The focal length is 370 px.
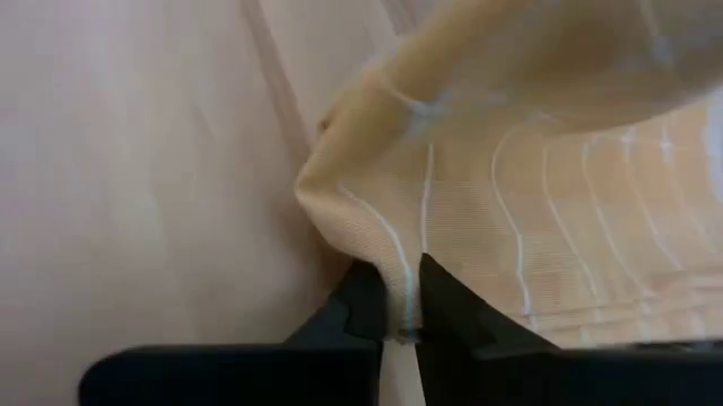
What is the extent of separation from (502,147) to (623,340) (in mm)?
90

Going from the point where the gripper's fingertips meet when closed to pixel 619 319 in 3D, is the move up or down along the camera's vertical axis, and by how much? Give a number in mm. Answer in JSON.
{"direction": "down", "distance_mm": 26}

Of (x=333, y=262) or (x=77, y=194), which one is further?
(x=333, y=262)

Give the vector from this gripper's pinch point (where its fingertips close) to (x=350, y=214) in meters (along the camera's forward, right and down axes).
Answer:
(-0.015, -0.014, -0.016)

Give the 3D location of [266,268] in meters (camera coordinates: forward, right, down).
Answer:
(0.082, -0.022, 0.014)

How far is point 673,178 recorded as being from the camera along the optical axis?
172 millimetres

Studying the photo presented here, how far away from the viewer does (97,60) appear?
7.3 cm

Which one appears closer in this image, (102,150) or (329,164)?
(102,150)

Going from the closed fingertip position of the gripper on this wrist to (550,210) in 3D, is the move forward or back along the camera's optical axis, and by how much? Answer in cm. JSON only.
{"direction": "forward", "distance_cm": 2.6}

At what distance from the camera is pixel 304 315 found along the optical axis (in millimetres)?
85

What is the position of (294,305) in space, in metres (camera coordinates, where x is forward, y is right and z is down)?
(0.084, -0.016, 0.023)

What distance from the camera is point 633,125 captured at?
0.536 feet

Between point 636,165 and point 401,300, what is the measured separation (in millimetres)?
142

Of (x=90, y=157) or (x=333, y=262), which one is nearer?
(x=90, y=157)

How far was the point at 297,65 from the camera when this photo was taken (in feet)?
0.309

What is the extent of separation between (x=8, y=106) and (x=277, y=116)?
0.049 meters

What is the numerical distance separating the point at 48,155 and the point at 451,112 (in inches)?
3.86

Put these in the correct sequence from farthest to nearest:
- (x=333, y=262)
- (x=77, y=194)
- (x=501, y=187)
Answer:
(x=501, y=187), (x=333, y=262), (x=77, y=194)

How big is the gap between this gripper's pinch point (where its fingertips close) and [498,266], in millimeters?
34

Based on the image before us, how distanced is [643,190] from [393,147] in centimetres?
13.1

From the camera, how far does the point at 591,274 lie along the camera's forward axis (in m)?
0.137

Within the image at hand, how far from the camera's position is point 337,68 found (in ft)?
0.329

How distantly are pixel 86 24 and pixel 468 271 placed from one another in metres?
0.112

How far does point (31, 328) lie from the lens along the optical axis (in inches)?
2.41

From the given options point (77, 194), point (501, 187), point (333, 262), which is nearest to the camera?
point (77, 194)

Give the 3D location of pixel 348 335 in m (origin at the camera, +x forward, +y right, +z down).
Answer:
(0.060, -0.002, 0.022)

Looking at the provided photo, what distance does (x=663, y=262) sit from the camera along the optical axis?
0.158 m
